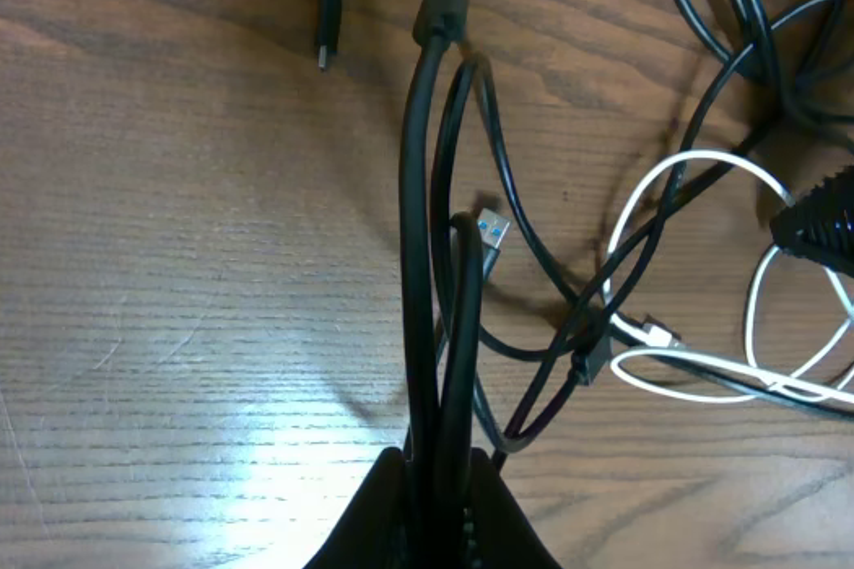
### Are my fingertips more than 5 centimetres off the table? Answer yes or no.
Yes

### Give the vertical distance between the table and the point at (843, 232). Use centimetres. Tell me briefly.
The point at (843, 232) is 4.6 centimetres above the table.

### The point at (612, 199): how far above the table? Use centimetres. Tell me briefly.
Relative to the table, the height of the point at (612, 199) is 0.0 centimetres.

